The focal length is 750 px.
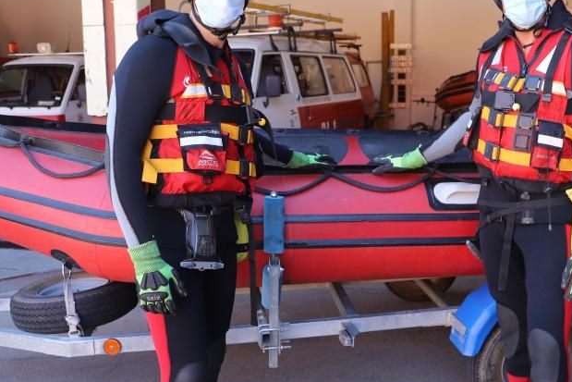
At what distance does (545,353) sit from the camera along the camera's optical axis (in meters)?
2.57

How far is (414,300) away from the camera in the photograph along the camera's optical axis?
490 cm

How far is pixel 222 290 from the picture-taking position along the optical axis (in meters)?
2.60

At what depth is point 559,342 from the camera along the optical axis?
2571mm

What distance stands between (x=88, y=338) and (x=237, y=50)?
4995 mm

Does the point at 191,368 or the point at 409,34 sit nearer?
the point at 191,368

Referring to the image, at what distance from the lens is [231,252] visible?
2597mm

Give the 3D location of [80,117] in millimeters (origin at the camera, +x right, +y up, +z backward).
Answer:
(-2458, 878, -9508)

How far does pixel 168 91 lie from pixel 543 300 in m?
1.45

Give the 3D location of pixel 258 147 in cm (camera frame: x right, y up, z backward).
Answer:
(-10, 16, -282)

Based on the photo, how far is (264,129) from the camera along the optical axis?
3.06 m

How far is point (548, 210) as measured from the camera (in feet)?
8.44

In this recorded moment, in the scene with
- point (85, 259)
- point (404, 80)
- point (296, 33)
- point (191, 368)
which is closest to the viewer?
point (191, 368)

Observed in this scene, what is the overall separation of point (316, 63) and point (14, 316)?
6.08 metres

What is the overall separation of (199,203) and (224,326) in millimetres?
491

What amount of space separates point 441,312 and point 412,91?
13.0 m

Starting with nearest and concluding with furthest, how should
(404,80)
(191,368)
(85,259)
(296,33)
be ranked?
(191,368), (85,259), (296,33), (404,80)

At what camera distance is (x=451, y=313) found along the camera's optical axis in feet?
11.2

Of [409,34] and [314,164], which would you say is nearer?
[314,164]

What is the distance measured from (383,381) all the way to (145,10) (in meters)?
4.17

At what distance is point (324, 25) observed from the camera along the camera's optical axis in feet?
44.9

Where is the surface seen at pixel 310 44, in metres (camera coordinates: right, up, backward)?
(0.31, 1.73, -9.12)

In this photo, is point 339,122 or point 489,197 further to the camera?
point 339,122
